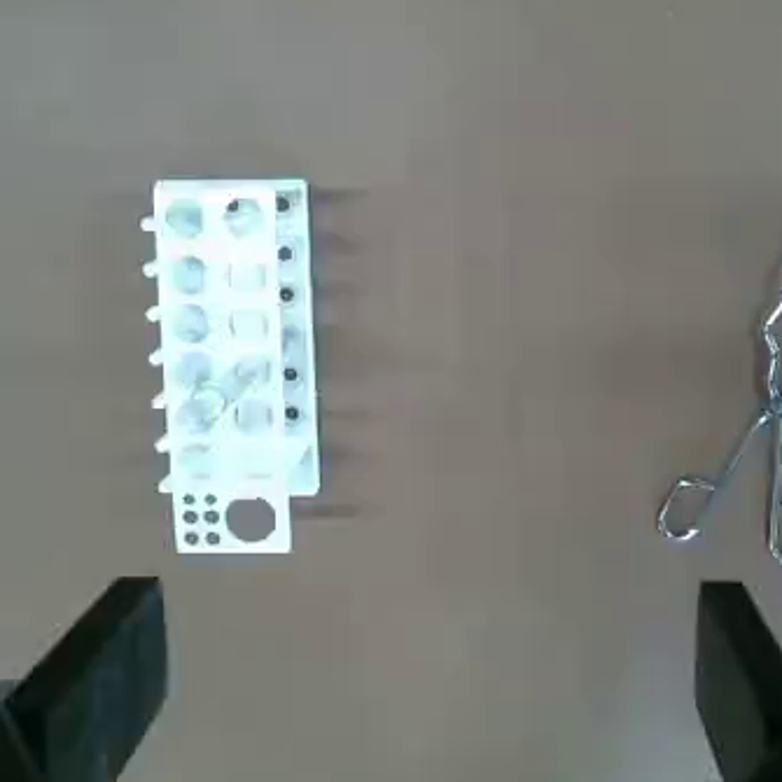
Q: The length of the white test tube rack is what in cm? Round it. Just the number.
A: 22
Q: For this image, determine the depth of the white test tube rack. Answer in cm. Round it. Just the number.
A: 53
